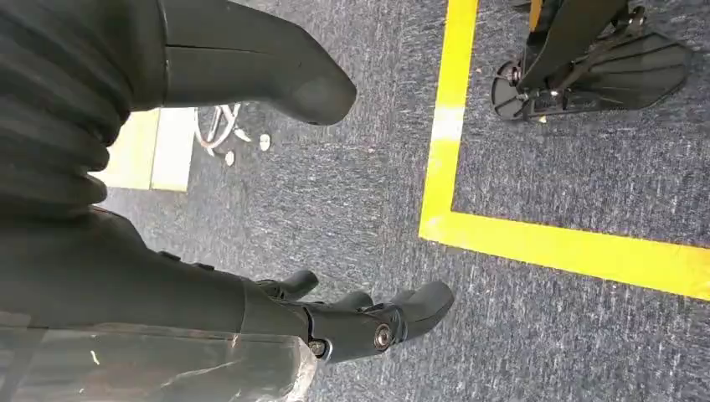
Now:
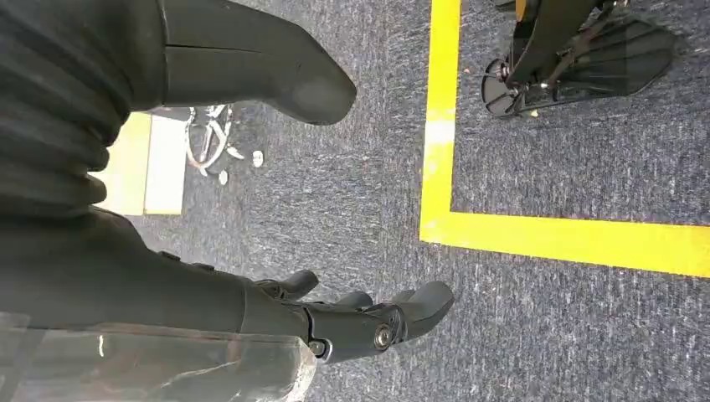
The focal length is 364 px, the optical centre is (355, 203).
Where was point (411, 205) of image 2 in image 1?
[413, 201]
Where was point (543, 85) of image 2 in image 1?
[554, 93]
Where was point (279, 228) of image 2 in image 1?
[281, 213]
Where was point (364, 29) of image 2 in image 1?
[379, 19]
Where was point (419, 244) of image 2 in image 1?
[418, 240]
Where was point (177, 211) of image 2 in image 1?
[183, 188]
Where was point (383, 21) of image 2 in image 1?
[398, 12]
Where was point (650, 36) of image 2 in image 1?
[667, 50]
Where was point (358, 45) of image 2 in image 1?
[372, 35]
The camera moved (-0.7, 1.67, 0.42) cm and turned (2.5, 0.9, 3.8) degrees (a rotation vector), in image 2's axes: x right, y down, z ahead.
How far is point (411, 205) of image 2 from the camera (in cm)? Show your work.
In image 1: (413, 201)
Lens distortion: small
Without the rotation = (413, 201) rotated by (-2.5, -0.9, -3.8) degrees = (407, 213)
Shift in y = 213 - 205 = 8 px, too small to triangulate
Depth ~ 71.7 cm
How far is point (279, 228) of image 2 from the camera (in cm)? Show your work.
In image 1: (281, 213)
Lens distortion: small
Without the rotation = (281, 213) rotated by (-2.5, -0.9, -3.8) degrees = (276, 234)
Shift in y = 234 - 228 = 6 px, too small to triangulate
Depth ~ 99.9 cm
